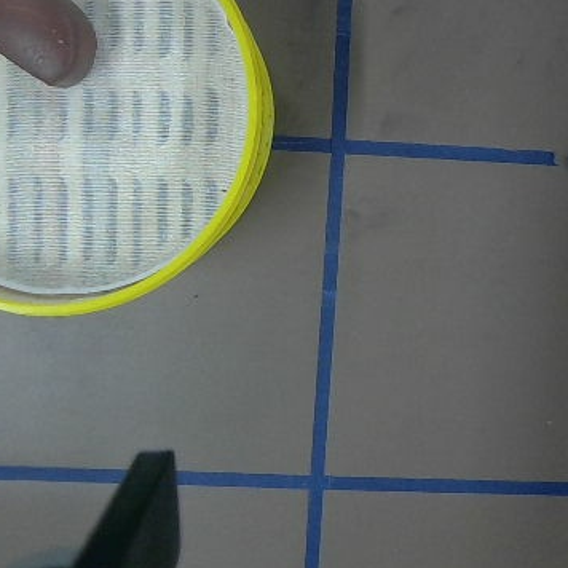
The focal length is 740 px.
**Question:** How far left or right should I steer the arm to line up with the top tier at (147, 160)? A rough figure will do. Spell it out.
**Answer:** left: five inches

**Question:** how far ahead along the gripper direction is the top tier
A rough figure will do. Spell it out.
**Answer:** ten inches

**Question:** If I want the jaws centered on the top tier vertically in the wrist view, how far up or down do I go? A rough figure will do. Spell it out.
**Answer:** up: two inches

